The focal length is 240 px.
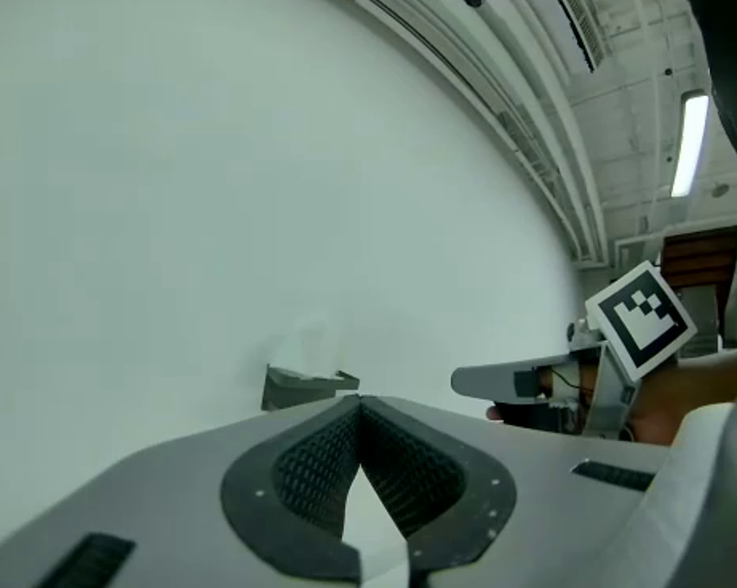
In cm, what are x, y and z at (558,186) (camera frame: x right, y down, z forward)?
(173.7, -96.0, 176.6)

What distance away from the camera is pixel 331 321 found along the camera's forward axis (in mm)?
546

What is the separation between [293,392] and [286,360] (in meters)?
0.064

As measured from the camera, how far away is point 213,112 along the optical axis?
39.1 cm

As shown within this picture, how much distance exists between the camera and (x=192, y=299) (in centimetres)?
37.0

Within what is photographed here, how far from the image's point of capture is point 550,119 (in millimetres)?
1321

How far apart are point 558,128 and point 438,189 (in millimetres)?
1551

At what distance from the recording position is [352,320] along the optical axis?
1.906 ft

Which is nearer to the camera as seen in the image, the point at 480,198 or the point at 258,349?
the point at 258,349

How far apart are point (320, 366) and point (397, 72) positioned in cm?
118.1

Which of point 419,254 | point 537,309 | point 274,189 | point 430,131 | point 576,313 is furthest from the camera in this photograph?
point 576,313

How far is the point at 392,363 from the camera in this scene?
0.651 metres

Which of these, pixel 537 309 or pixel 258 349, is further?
pixel 537 309

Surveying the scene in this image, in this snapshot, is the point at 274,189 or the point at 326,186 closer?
the point at 274,189

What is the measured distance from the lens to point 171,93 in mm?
329

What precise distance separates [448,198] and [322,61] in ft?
2.220

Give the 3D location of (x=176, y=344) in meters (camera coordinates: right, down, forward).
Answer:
(-0.332, 0.091, 0.347)

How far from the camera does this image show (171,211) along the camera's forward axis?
350 mm

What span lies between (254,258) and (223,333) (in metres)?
0.158

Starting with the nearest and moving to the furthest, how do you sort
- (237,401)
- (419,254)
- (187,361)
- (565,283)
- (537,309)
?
(187,361), (237,401), (419,254), (537,309), (565,283)

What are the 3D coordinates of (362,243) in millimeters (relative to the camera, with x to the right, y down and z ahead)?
(-16, -131, 616)

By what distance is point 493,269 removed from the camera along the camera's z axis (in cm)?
109.8

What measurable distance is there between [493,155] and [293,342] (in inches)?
62.74
